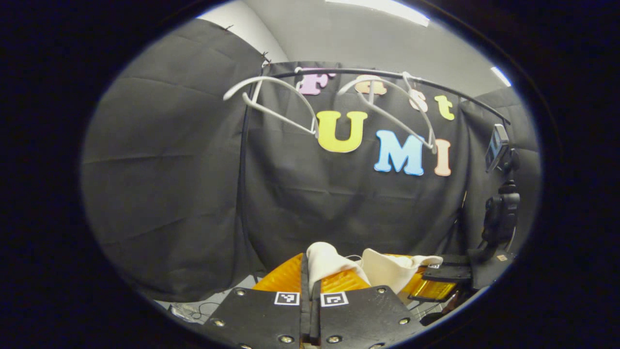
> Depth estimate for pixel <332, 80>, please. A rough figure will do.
852 mm
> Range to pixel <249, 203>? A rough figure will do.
974 mm
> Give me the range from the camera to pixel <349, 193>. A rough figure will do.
878 mm
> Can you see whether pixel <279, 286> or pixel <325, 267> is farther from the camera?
pixel <325, 267>
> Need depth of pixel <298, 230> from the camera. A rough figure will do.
936 mm
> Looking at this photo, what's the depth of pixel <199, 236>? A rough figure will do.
697 mm
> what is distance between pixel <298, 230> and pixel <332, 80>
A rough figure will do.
1159 mm
